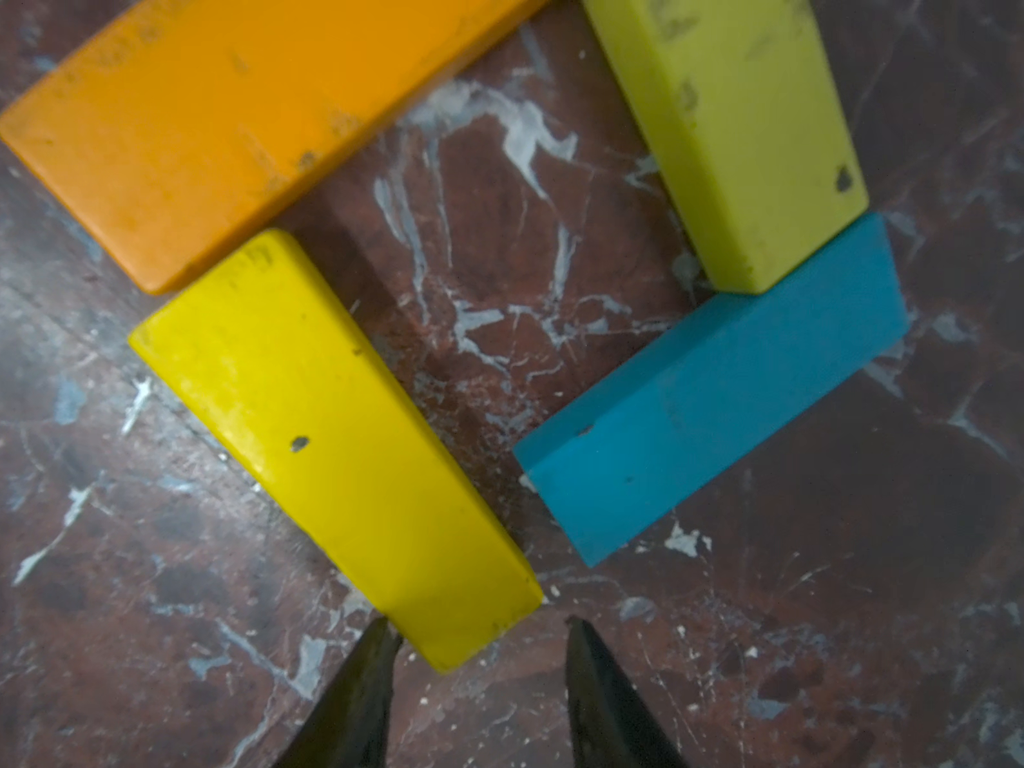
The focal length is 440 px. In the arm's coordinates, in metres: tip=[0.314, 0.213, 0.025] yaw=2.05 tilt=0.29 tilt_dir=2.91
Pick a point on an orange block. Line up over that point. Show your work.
Orange block: pixel (213, 103)
Spot straight below the gripper: (476, 628)
Gap right in the picture ≈ -0.041 m
Gap up in the picture ≈ 0.095 m
Picture right, in the arm's axes = (cos(yaw), sin(yaw)) = (cos(2.05), sin(2.05)) = (-0.461, 0.887)
Picture up, in the arm's axes = (-sin(yaw), cos(yaw)) = (-0.887, -0.461)
Move = gap right × picture right + gap up × picture up = -0.041 × (-0.461, 0.887) + 0.095 × (-0.887, -0.461) = (-0.065, -0.080) m
New position = tip + move = (0.314, 0.213) + (-0.065, -0.080) = (0.249, 0.133) m
Length of the move = √((-0.065)² + (-0.080)²) = 0.103 m
Already lined up (within 0.02 m)? 0.103 ≥ 0.02, so no
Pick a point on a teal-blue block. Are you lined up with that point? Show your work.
Teal-blue block: pixel (750, 361)
Spot straight below the gripper: (476, 628)
Gap right in the picture ≈ 0.060 m
Gap up in the picture ≈ 0.055 m
Picture right, in the arm's axes = (cos(yaw), sin(yaw)) = (cos(2.05), sin(2.05)) = (-0.461, 0.887)
Picture up, in the arm's axes = (-sin(yaw), cos(yaw)) = (-0.887, -0.461)
Move = gap right × picture right + gap up × picture up = 0.060 × (-0.461, 0.887) + 0.055 × (-0.887, -0.461) = (-0.076, 0.028) m
New position = tip + move = (0.314, 0.213) + (-0.076, 0.028) = (0.238, 0.241) m
Length of the move = √((-0.076)² + 0.028²) = 0.081 m
Lined up (within 0.02 m)? 0.081 ≥ 0.02, so no
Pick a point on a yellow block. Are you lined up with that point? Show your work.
Yellow block: pixel (720, 68)
Spot straight below the gripper: (476, 628)
Gap right in the picture ≈ 0.043 m
Gap up in the picture ≈ 0.105 m
Picture right, in the arm's axes = (cos(yaw), sin(yaw)) = (cos(2.05), sin(2.05)) = (-0.461, 0.887)
Picture up, in the arm's axes = (-sin(yaw), cos(yaw)) = (-0.887, -0.461)
Move = gap right × picture right + gap up × picture up = 0.043 × (-0.461, 0.887) + 0.105 × (-0.887, -0.461) = (-0.113, -0.010) m
New position = tip + move = (0.314, 0.213) + (-0.113, -0.010) = (0.201, 0.203) m
Length of the move = √((-0.113)² + (-0.010)²) = 0.113 m
Lined up (within 0.02 m)? 0.113 ≥ 0.02, so no
